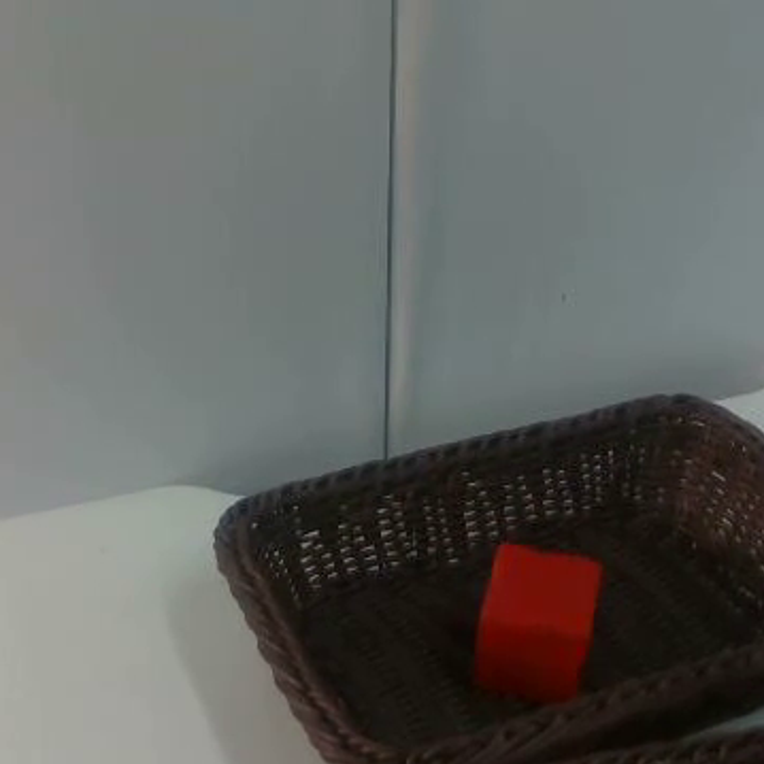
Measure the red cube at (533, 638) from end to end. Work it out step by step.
Actual span ≈ 6.6 cm
Edges: (522, 696), (550, 554)
Apparent span = √((550 − 522)² + (696 − 554)²) = 145 px
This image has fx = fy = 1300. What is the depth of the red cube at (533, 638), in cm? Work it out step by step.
Depth = focal length × actual span / apparent span = 1300 × 6.6 / 145 = 59.2 cm
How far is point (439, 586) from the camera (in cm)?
65.8
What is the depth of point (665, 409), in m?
0.694
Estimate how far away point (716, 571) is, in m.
0.672
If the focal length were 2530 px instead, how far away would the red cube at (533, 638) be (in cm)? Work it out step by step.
Depth = focal length × actual span / apparent span = 2530 × 6.6 / 145 = 115.2 cm
